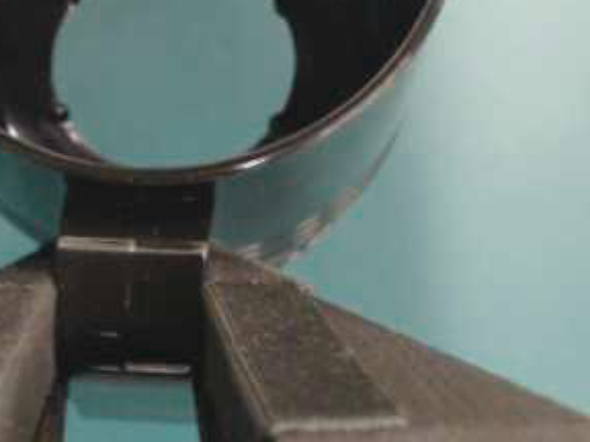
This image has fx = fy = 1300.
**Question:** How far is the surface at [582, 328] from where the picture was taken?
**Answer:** 0.249 m

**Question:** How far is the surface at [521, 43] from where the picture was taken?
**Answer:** 0.272 m

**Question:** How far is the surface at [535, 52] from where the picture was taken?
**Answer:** 0.272 m

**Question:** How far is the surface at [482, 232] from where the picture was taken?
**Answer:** 0.256 m

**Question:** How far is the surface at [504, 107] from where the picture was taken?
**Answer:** 0.267 m

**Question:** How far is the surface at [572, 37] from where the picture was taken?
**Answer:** 0.273 m

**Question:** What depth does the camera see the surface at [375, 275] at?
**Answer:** 0.252 m

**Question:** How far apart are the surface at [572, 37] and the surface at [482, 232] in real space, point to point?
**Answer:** 0.048 m

